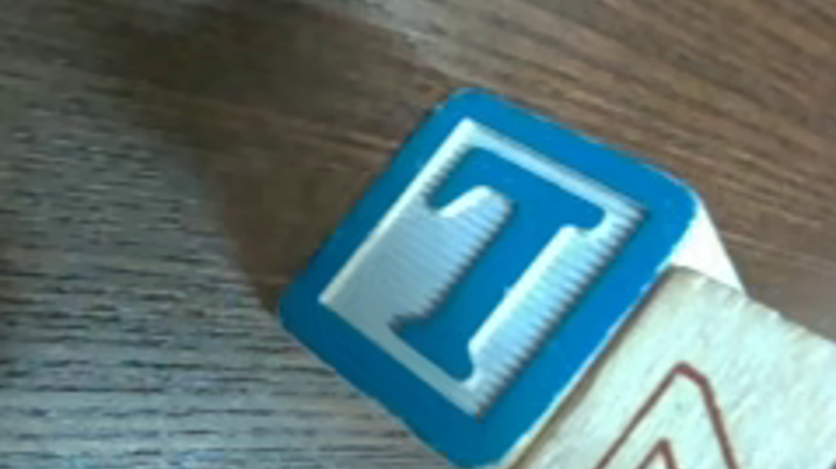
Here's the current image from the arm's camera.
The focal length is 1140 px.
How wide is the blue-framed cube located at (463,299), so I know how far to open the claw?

About 29 mm.

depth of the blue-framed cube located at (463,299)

99 mm or so.

